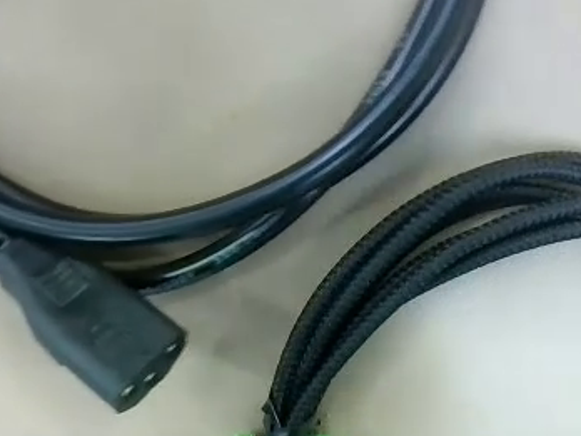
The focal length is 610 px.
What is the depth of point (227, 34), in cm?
12.7
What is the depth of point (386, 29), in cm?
12.6
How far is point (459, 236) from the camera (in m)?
0.12
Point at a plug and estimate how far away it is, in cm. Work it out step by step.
Pixel: (95, 323)
Opposite edges: (49, 351), (112, 275)
Size in the image = sqrt((112 - 49)^2 + (351 - 275)^2) = 99 px
Real size ≈ 2.2 cm
Distance from the camera = focal length * real size / size in the image = 610 * 2.2 / 99 = 13.6 cm
